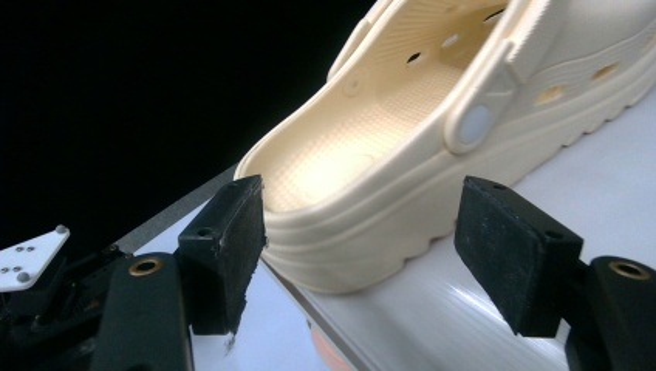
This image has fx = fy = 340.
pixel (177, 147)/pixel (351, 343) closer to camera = Pixel (351, 343).
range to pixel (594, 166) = 17.1cm.
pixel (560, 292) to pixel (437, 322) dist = 7.7cm.
